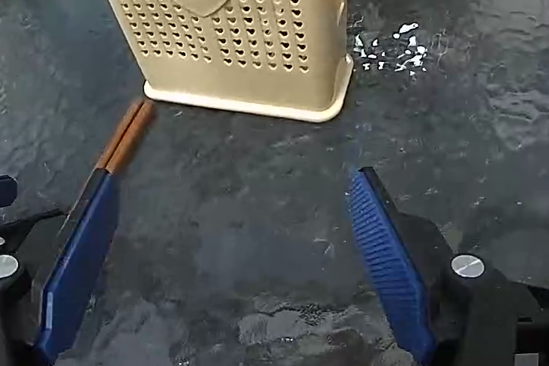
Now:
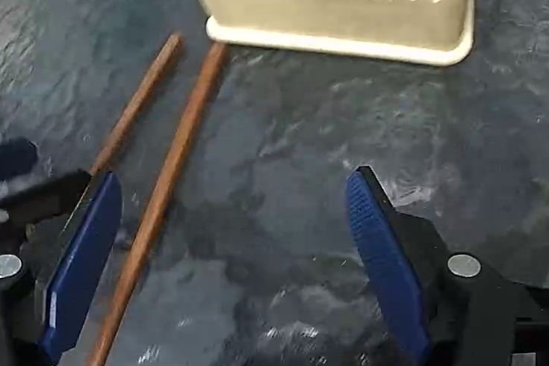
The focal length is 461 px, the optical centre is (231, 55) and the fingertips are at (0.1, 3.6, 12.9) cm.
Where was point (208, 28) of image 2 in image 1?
[146, 88]
